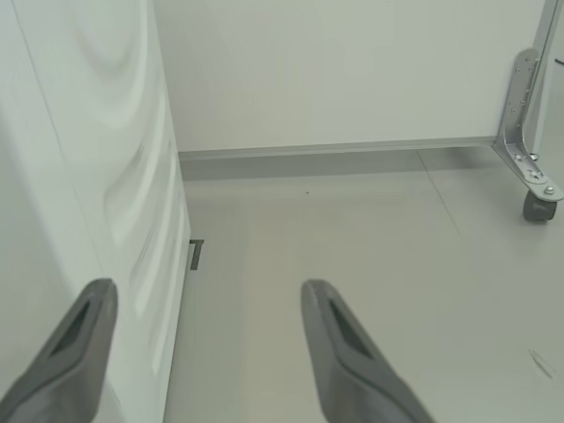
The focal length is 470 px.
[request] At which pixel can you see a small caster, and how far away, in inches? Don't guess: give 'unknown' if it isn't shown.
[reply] (537, 204), 33.4 inches
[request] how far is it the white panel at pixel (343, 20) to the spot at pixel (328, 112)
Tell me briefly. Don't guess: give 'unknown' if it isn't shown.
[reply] Somewhere around 6.0 inches.
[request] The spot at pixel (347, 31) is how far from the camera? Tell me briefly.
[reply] About 33.8 inches.
